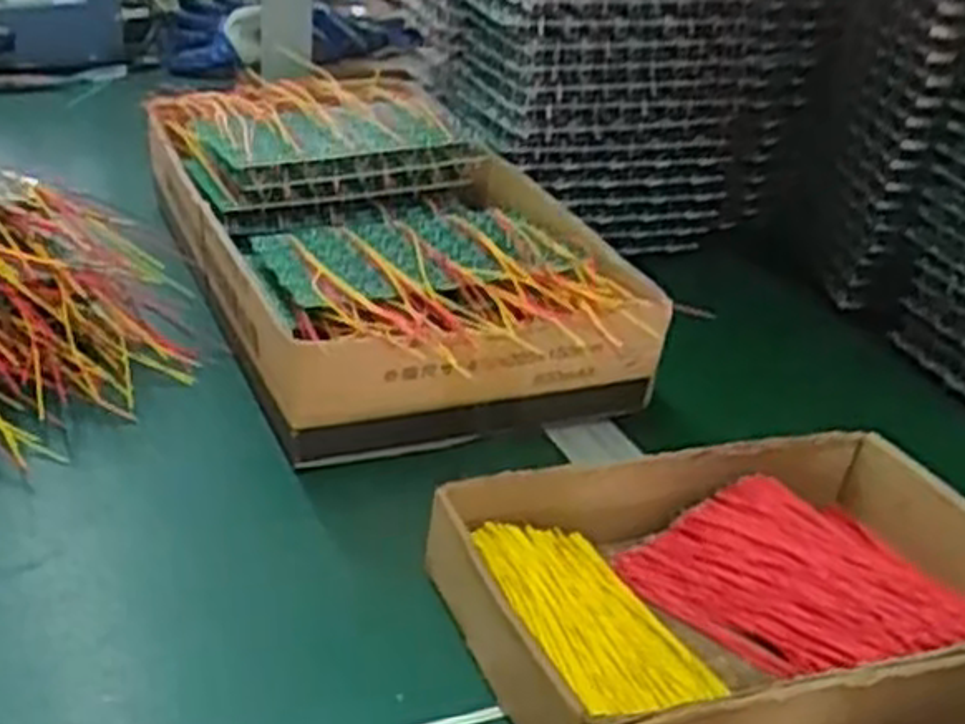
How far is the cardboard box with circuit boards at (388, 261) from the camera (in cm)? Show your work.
Endpoints: (202, 290), (665, 294)
Real span ≈ 29.5 cm
Span in the image = √((665 − 202)² + (294 − 290)²) = 463 px
Focal length ≈ 1160 px
Depth = focal length × real span ÷ span in the image = 1160 × 29.5 ÷ 463 = 73.9 cm
